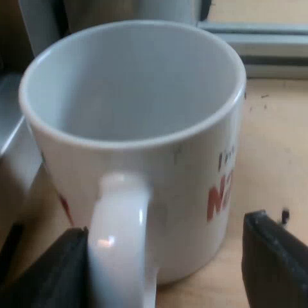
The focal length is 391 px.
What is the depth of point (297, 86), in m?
0.288
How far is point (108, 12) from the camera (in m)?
0.233
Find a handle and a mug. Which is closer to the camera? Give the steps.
Handle: pixel (117, 237), depth ≈ 10.8 cm
Mug: pixel (141, 109), depth ≈ 19.3 cm
Depths: 10.8 < 19.3
Closer: handle
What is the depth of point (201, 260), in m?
0.183
